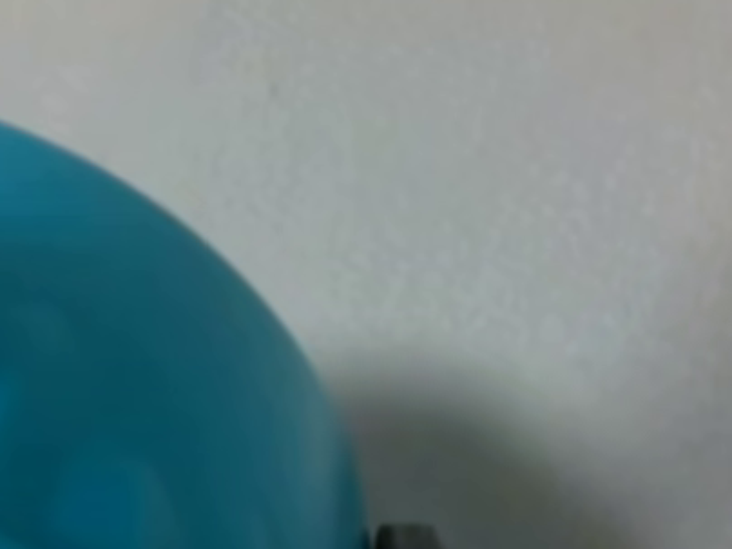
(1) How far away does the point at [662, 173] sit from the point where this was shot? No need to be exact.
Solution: 6 in or so.
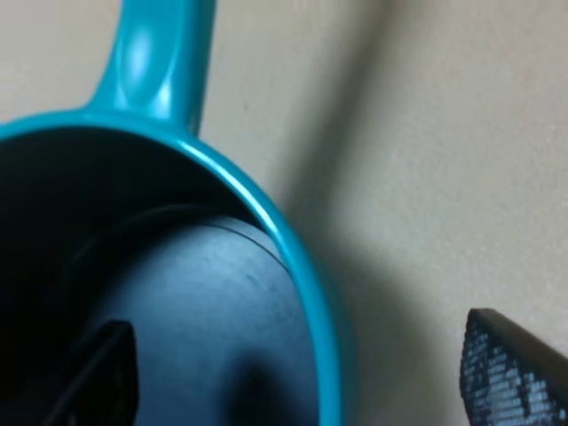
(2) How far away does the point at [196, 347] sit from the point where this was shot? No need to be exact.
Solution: 6 in or so.
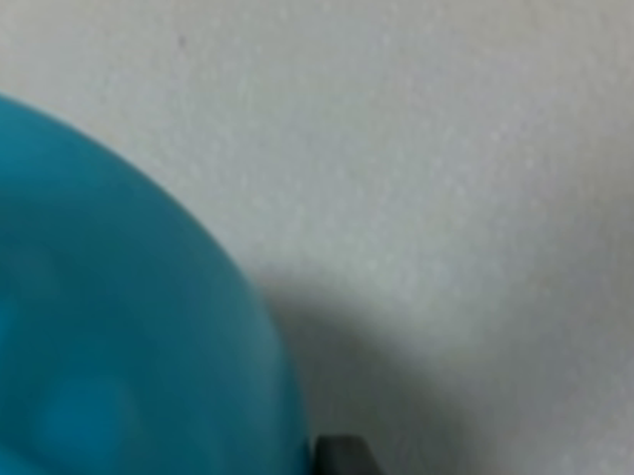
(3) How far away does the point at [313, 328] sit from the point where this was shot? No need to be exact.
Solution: 6 in or so.
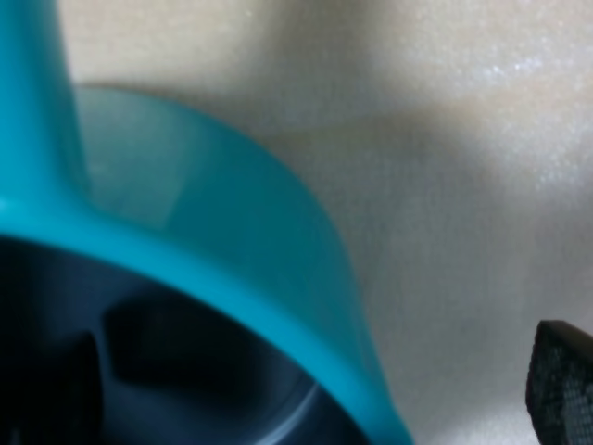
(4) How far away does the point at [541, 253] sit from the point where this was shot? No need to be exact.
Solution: 5 in or so.
